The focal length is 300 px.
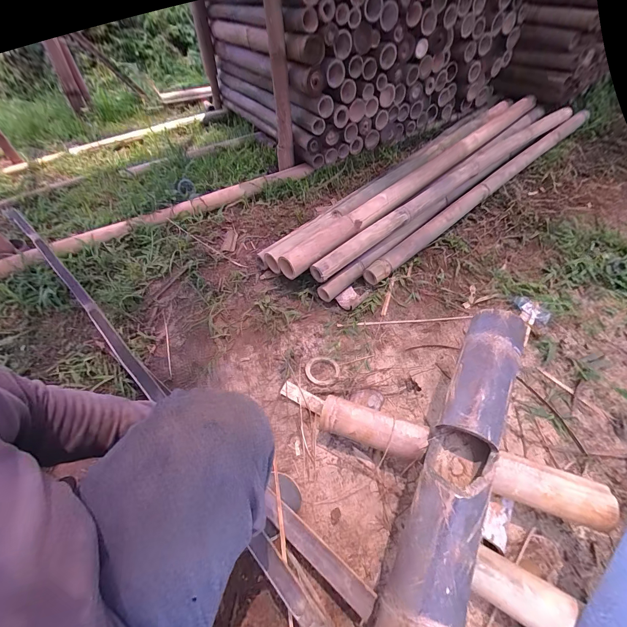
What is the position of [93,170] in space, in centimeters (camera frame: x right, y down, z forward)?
(-110.6, -71.9, 152.9)

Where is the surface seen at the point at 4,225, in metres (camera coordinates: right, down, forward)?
(-1.295, -0.369, 1.279)

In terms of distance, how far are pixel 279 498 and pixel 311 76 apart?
53.33 inches

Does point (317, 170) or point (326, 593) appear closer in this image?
point (326, 593)

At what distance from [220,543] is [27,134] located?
2.665 metres

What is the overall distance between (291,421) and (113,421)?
1.188ft

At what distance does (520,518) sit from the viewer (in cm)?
56.4

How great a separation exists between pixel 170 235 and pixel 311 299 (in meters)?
0.589

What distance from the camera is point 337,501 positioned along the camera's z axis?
59.1 centimetres

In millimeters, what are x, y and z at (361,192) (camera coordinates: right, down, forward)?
(178, -445, 1121)

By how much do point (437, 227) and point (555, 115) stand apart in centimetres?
118.2

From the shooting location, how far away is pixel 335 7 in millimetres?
1083

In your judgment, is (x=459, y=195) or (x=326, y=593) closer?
(x=326, y=593)

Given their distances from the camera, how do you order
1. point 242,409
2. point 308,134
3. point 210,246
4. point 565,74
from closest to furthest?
point 242,409 < point 210,246 < point 308,134 < point 565,74

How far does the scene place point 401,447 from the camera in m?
0.555

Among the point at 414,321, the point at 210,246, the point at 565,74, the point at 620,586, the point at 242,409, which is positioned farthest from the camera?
the point at 565,74

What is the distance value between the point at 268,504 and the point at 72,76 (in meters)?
2.669

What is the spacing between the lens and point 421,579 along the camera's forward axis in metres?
0.393

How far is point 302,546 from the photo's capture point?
506 mm

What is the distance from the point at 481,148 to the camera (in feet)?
4.308

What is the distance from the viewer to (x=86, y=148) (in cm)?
169.1

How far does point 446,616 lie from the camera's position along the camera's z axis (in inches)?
14.73

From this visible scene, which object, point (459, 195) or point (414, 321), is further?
point (459, 195)
